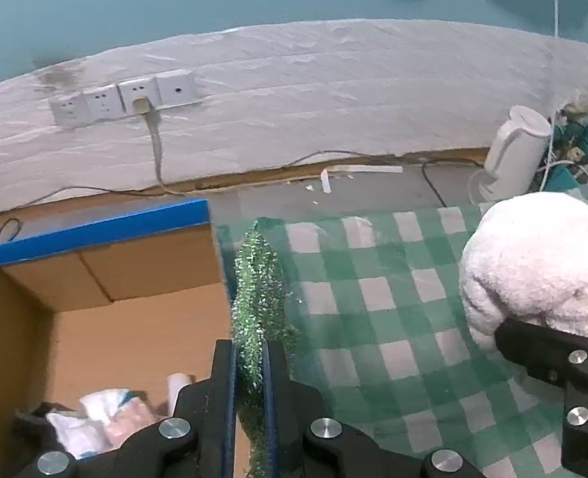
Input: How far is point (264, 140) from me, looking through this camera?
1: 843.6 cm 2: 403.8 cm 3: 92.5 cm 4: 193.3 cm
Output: 3: 92.5 cm
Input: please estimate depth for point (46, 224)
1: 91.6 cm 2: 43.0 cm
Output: 1: 91.6 cm
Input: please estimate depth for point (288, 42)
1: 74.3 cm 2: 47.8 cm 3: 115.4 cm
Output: 1: 74.3 cm
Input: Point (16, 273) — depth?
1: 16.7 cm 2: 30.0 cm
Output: 2: 30.0 cm
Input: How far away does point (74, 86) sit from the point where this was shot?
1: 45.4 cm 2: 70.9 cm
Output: 2: 70.9 cm
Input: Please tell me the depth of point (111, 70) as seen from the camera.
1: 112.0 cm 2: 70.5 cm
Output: 2: 70.5 cm
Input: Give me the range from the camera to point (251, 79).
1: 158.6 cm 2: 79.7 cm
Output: 2: 79.7 cm
